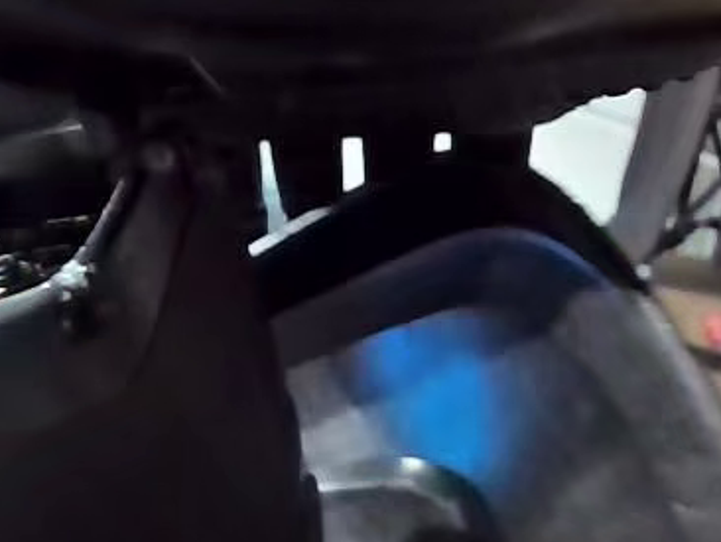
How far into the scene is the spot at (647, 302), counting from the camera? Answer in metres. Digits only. 0.10
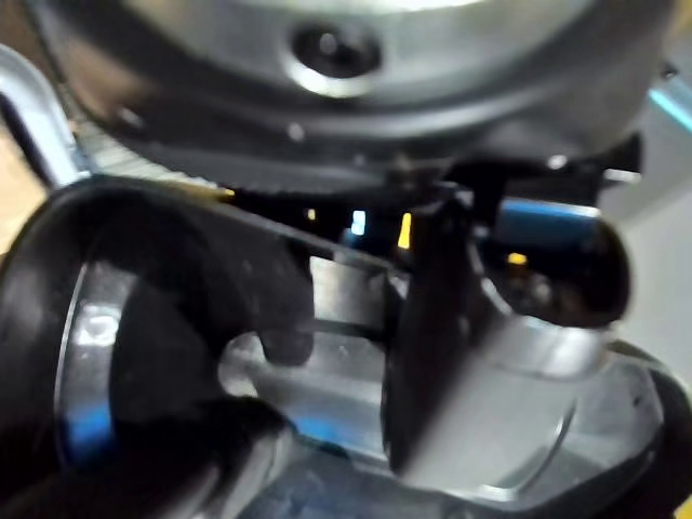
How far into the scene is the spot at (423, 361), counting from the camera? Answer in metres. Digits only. 0.07
